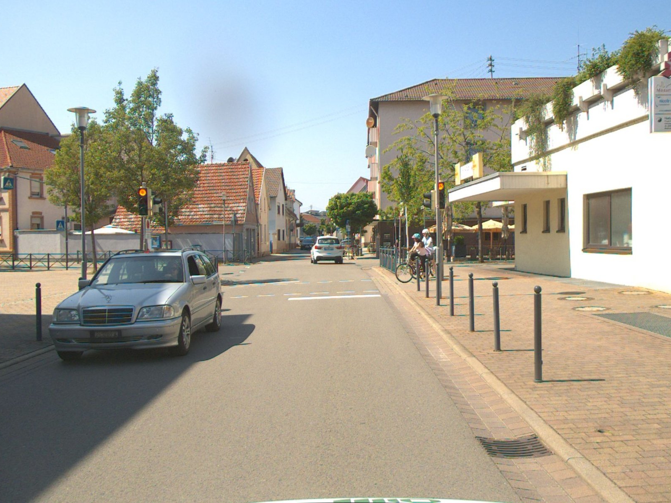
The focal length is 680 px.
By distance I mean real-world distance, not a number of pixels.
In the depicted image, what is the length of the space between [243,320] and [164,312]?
443 cm

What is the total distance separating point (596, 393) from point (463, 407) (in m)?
1.34

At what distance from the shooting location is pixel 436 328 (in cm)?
1141

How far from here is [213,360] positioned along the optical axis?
28.8 feet

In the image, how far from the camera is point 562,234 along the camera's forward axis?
68.6 feet

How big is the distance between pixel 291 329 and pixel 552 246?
41.6 feet

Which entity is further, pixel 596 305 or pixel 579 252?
pixel 579 252

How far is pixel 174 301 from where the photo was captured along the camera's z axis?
919 cm

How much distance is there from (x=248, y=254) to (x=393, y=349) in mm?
46561

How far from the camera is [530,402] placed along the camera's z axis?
6.32 metres

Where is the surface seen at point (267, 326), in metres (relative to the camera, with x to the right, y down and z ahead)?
(-1.23, 1.30, 12.27)

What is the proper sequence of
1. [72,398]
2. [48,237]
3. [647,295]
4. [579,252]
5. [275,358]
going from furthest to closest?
[48,237] → [579,252] → [647,295] → [275,358] → [72,398]

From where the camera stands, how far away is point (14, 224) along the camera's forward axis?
55.1 meters

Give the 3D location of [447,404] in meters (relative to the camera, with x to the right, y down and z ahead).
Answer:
(1.07, 1.40, 6.49)

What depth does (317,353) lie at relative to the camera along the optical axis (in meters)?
9.32

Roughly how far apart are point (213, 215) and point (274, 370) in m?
46.7

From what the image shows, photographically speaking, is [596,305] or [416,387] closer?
[416,387]

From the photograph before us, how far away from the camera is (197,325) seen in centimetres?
1038

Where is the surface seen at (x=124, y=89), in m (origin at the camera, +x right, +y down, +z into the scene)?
(-8.23, -6.01, 26.59)

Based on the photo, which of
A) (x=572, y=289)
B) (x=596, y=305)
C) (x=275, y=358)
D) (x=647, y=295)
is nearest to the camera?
(x=275, y=358)

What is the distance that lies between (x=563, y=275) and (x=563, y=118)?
4.58 meters

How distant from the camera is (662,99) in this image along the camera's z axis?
13191 mm

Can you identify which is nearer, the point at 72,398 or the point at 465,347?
the point at 72,398
